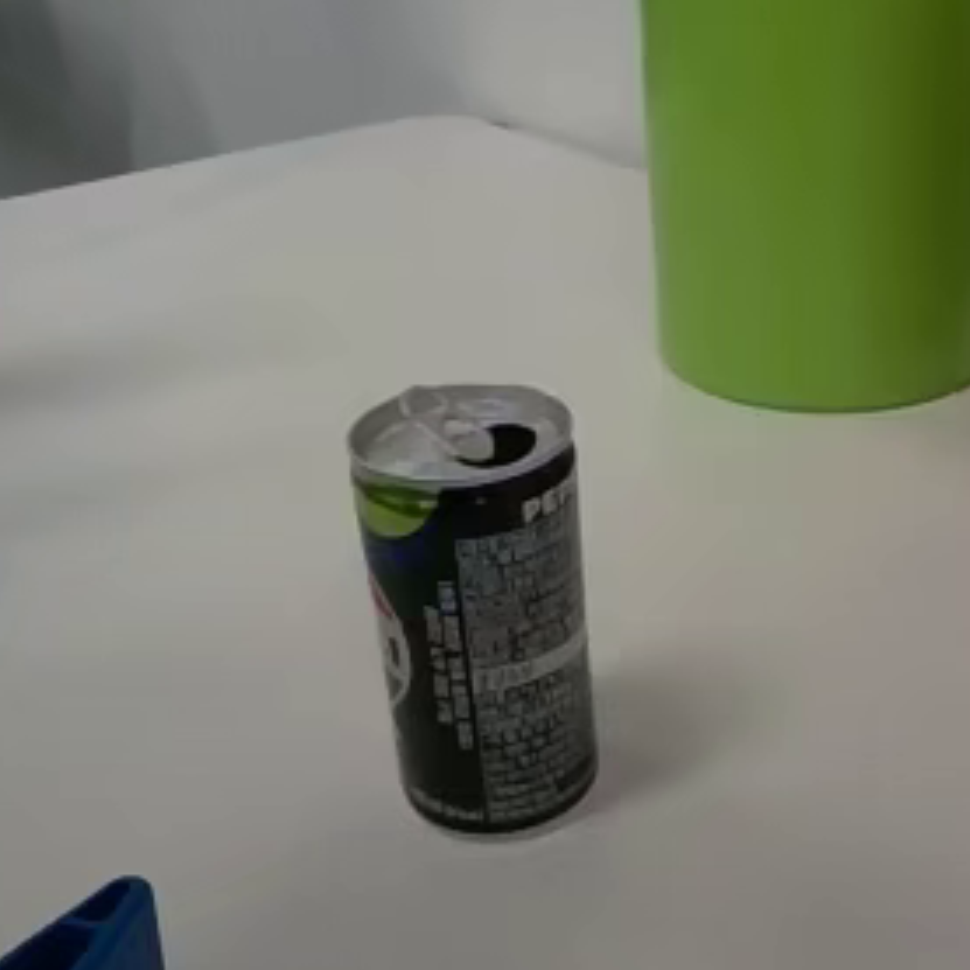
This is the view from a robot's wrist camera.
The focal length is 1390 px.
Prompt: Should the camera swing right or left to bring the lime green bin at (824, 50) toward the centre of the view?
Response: right

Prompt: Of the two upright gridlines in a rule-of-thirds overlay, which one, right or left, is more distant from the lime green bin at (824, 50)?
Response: left

